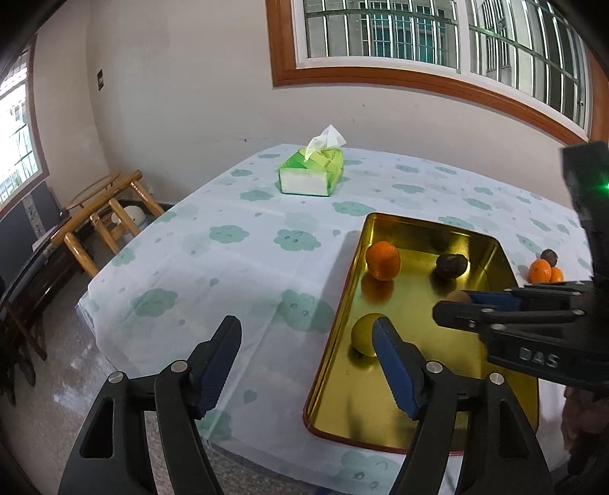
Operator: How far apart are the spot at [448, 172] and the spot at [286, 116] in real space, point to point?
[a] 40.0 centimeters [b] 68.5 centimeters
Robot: b
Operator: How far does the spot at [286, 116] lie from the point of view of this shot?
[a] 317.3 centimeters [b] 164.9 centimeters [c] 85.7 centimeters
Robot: c
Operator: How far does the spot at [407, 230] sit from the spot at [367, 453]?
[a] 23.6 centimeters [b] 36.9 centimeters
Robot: a
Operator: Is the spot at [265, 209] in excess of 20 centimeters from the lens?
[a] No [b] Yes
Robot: b
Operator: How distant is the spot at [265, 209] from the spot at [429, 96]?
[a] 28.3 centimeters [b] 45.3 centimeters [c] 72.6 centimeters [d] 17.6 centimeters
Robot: c
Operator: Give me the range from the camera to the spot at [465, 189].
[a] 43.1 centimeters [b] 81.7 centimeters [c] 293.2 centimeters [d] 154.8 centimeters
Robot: a
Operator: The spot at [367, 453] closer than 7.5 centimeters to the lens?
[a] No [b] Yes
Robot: a
